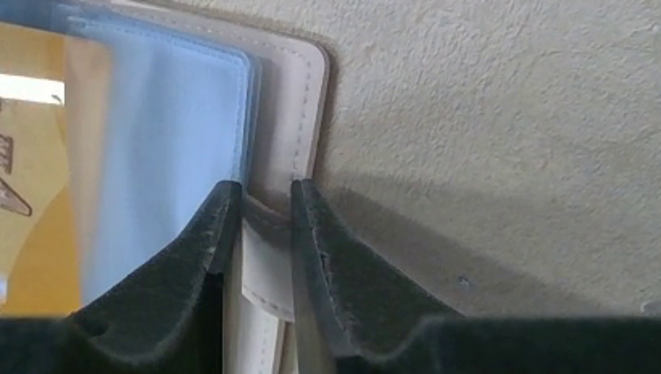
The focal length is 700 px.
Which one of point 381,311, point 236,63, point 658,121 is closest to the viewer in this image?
point 381,311

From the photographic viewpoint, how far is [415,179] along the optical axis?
146 mm

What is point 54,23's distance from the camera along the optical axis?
0.165 meters

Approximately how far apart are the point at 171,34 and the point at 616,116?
0.092m

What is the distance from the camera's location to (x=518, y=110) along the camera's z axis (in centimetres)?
13.3

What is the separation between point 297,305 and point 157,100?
0.061 metres

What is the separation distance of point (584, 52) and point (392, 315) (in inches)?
2.74

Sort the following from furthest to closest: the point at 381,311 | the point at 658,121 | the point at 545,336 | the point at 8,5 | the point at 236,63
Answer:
1. the point at 8,5
2. the point at 236,63
3. the point at 658,121
4. the point at 381,311
5. the point at 545,336

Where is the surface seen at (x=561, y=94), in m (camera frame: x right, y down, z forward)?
(0.041, -0.017, 0.129)

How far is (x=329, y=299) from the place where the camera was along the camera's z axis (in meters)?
0.085

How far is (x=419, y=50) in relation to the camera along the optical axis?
13.7cm

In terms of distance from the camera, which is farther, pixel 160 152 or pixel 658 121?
pixel 160 152

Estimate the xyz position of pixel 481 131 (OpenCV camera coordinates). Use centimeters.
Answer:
(2.9, -1.1, 13.7)

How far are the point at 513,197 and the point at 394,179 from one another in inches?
0.95

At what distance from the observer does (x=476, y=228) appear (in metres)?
0.144

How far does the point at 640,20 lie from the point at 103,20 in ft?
0.373

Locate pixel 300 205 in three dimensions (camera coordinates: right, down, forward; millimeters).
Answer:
(-6, 3, 126)

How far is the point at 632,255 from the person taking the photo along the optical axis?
133 millimetres

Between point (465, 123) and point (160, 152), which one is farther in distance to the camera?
point (160, 152)

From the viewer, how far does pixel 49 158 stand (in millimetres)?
173

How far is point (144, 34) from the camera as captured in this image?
155mm

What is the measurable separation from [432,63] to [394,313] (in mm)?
69
